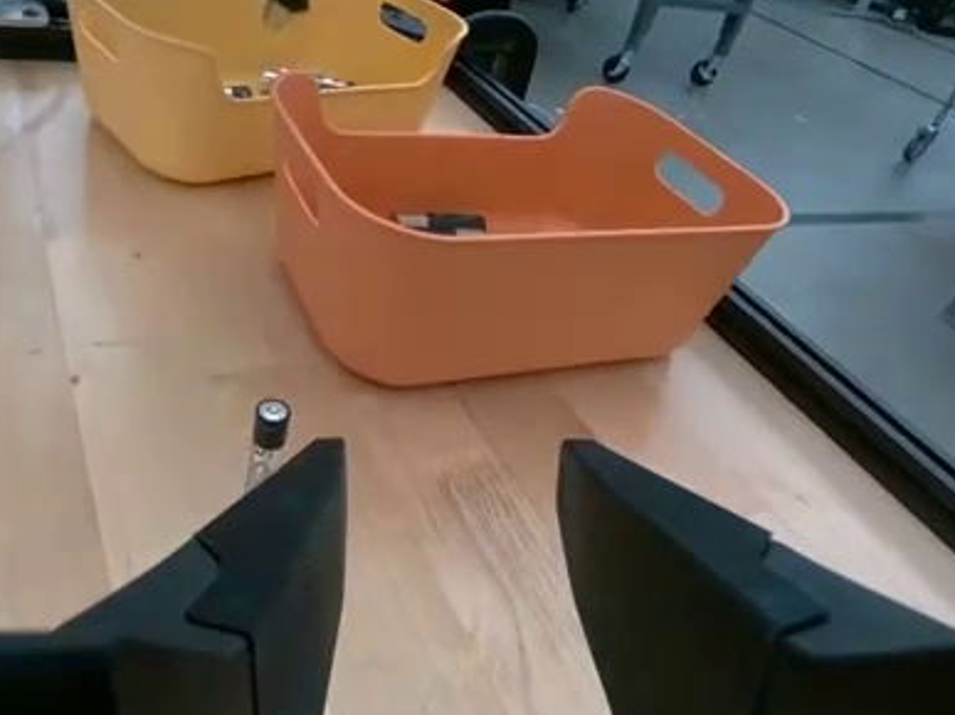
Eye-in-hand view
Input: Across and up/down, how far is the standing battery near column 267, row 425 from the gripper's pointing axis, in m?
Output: left: 0.044 meters and down: 0.052 meters
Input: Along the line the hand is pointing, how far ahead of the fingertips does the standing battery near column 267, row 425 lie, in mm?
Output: 112 millimeters
